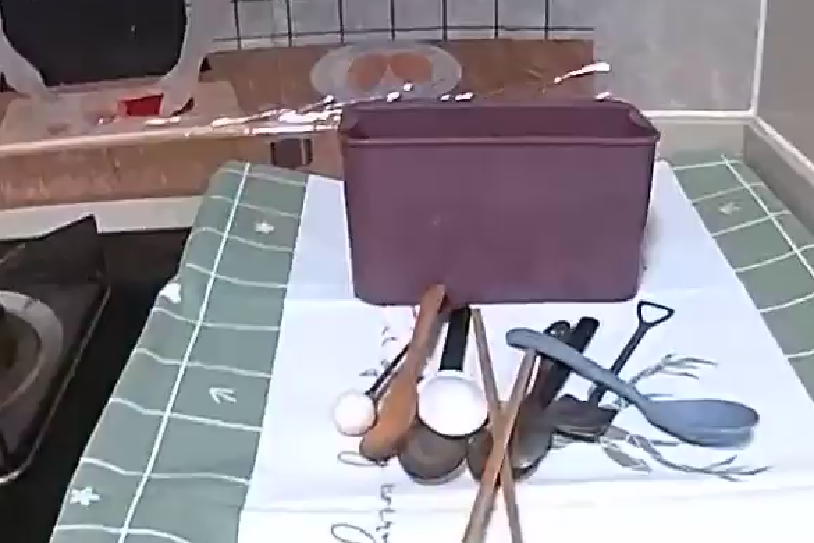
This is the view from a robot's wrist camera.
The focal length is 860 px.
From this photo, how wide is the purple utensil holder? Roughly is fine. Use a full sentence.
The purple utensil holder is approximately 18cm in width.
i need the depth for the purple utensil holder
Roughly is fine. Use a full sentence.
From the viewpoint of this photo, the purple utensil holder is 49cm away.
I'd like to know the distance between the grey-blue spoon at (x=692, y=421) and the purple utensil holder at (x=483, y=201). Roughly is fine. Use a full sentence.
The grey-blue spoon at (x=692, y=421) and the purple utensil holder at (x=483, y=201) sit about 18cm from each other.
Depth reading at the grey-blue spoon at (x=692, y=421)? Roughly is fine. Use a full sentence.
The grey-blue spoon at (x=692, y=421) has a depth from the camera of 41cm.
